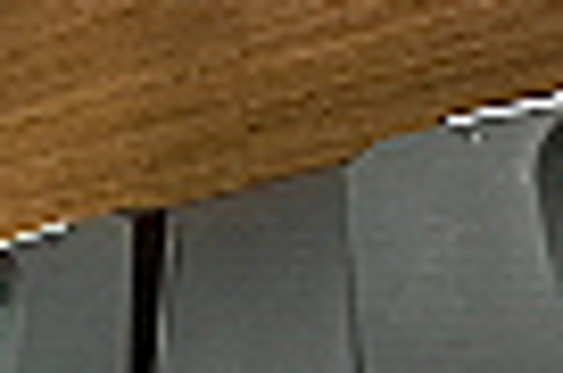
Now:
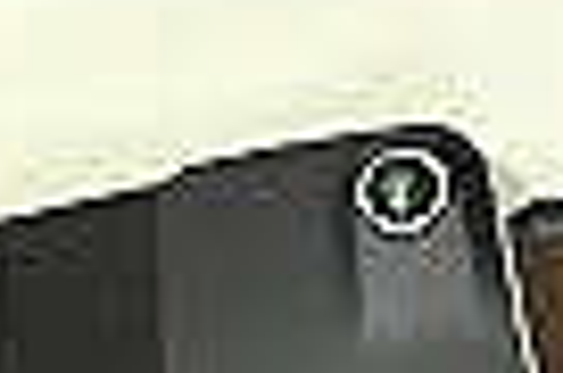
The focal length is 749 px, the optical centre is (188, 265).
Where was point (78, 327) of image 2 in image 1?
[263, 308]
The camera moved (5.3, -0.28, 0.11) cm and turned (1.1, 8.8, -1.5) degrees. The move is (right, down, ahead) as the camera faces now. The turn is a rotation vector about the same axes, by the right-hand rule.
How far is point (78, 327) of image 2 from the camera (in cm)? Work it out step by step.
In image 1: (263, 308)
Lens distortion: small
Without the rotation = (263, 308) rotated by (-1.1, -8.8, 1.5) degrees = (146, 323)
Shift in x = 146 - 78 = 68 px
Pixels from centre = 146 - 188 = -42 px
Depth = (focal length × move right - pixels from centre × move ahead) / shift = (749 × 5.3 - (-42) × 0.11) / 68 = (3969.7 - (-4.62)) / 68 = 3974.32 / 68 = 58.4 cm
